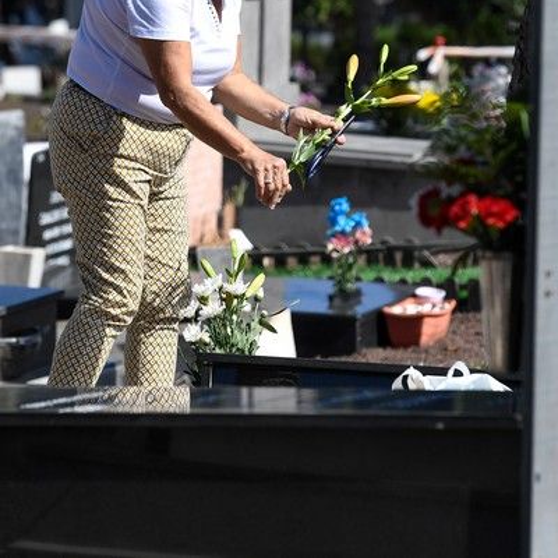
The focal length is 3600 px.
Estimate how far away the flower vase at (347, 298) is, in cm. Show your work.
Endpoints: (328, 298), (361, 296)
True size ≈ 13.2 cm
Size in the image = √((361 - 328)² + (298 - 296)²) = 33 px
Depth = focal length · true size / size in the image = 3600 · 13.2 / 33 = 1440.0 cm
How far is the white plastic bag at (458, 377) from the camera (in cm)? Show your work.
Endpoints: (391, 386), (510, 388)
True size ≈ 24.6 cm
Size in the image = √((510 - 391)² + (388 - 386)²) = 119 px
Depth = focal length · true size / size in the image = 3600 · 24.6 / 119 = 744.2 cm
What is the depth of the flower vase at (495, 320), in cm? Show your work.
Endpoints: (496, 253), (492, 373)
True size ≈ 22.6 cm
Size in the image = √((496 - 492)² + (373 - 253)²) = 120 px
Depth = focal length · true size / size in the image = 3600 · 22.6 / 120 = 678.0 cm
